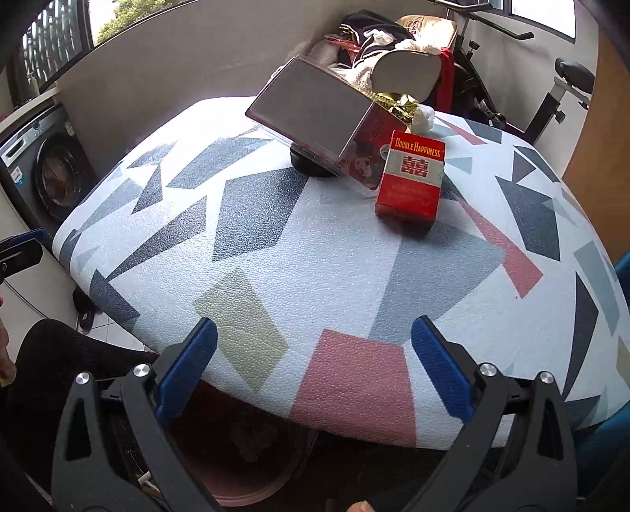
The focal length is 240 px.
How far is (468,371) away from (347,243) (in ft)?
0.48

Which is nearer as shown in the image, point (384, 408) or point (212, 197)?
point (384, 408)

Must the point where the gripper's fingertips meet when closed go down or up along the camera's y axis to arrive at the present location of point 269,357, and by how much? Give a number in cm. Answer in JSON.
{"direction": "down", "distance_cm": 3.3}

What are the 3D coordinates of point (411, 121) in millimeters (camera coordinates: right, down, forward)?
(135, -184, 285)

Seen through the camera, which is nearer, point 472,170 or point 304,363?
point 304,363

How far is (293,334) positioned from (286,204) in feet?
0.44

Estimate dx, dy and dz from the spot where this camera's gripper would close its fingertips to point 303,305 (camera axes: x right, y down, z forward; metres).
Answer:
(-0.010, 0.001, 0.041)

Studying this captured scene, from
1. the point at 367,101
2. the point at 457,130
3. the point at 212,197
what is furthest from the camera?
the point at 457,130

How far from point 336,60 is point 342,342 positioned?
117.3 cm

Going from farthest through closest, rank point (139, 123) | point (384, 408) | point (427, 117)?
point (139, 123), point (427, 117), point (384, 408)

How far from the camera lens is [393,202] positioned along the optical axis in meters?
0.20

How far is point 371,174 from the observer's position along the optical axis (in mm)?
232

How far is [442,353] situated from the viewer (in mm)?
81

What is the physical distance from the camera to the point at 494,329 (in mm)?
140

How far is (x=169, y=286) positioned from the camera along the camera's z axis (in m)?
0.19

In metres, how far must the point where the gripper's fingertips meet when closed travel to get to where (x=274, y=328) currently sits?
0.04

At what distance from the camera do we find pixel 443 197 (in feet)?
0.77

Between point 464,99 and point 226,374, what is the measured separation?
1297 millimetres

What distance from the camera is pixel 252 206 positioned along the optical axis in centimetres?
24.2

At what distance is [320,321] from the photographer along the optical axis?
0.529 ft

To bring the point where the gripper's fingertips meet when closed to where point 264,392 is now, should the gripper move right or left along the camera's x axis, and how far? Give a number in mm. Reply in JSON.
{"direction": "left", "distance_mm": 34}

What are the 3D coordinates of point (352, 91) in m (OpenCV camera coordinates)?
(0.040, -0.174, 0.217)

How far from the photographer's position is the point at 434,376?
0.277 ft

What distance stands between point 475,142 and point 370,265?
0.35 metres

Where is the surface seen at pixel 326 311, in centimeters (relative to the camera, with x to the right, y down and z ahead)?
(0.8, 4.1, 16.6)

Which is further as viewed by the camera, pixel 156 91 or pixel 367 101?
pixel 156 91

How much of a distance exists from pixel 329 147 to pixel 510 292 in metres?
0.21
